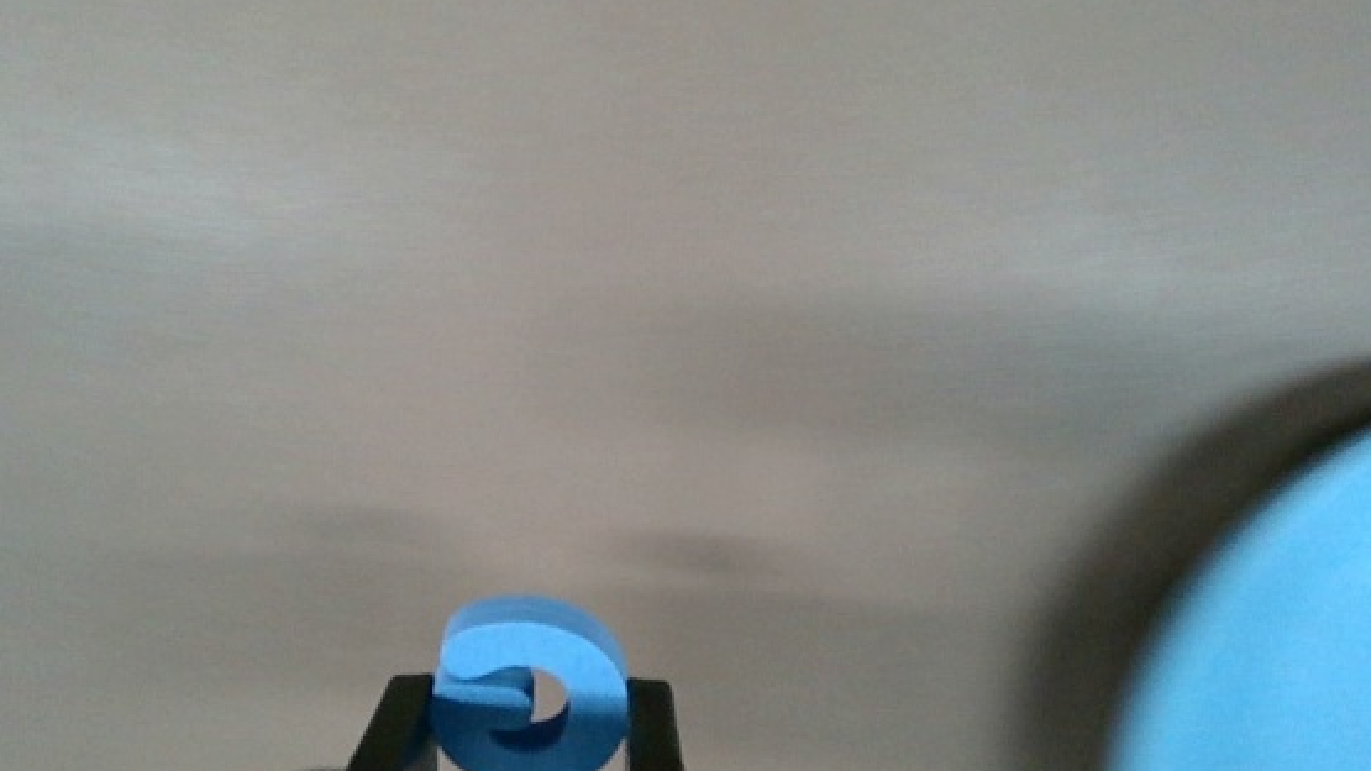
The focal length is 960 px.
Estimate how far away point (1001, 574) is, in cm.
22.4
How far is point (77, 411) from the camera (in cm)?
22.3
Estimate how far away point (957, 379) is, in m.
0.218
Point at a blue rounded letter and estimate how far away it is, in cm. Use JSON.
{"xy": [527, 695], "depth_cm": 14.7}
